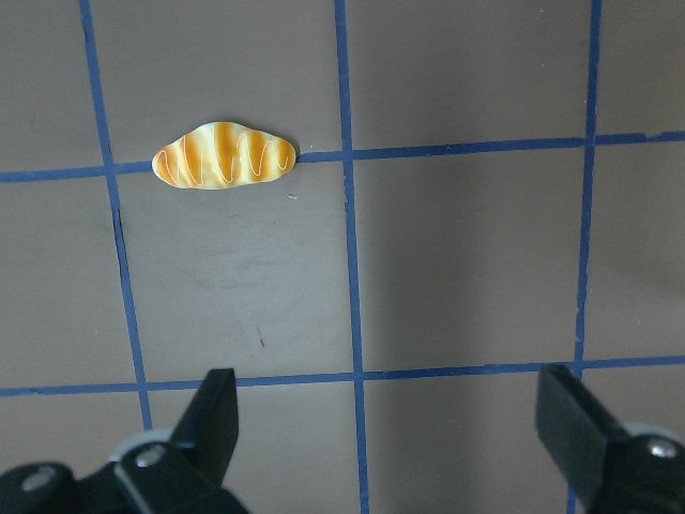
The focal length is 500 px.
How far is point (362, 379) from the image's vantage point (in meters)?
0.559

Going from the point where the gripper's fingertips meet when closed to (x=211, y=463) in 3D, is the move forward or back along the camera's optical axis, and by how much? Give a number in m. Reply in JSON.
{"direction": "back", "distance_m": 0.043}

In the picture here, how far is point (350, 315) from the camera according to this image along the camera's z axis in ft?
1.779

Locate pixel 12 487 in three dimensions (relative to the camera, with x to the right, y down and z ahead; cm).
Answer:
(-6.1, 4.2, 8.9)

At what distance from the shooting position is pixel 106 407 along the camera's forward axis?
0.568m

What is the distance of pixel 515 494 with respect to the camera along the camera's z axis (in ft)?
1.940

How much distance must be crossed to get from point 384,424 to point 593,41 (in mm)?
453

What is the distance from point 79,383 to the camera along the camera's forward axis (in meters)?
0.562

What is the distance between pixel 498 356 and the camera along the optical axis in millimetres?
552

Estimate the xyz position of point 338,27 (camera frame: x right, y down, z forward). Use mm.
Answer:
(-12, -217, 477)

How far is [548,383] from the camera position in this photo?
0.136 meters

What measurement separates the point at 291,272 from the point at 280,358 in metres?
0.099

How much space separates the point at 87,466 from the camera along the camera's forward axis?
58.6cm

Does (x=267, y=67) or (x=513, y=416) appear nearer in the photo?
(x=267, y=67)

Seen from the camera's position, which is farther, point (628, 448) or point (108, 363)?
point (108, 363)

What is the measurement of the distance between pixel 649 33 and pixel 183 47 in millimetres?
447

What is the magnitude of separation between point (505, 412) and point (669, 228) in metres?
0.263

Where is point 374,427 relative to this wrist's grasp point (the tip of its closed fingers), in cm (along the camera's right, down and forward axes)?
(1.4, 15.8, 41.3)

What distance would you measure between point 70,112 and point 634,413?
68.5 centimetres

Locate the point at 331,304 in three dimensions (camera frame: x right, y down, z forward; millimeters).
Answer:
(-22, 53, 540)

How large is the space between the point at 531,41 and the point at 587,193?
0.161m

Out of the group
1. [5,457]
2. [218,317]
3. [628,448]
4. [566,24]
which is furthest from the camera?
[5,457]

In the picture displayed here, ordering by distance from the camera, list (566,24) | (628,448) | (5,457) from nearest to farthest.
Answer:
(628,448) < (566,24) < (5,457)

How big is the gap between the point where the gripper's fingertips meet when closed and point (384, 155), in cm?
37.2

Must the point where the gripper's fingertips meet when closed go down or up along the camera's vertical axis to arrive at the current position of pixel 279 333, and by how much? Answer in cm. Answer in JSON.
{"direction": "down", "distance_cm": 4.7}

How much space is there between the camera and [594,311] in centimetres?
54.0
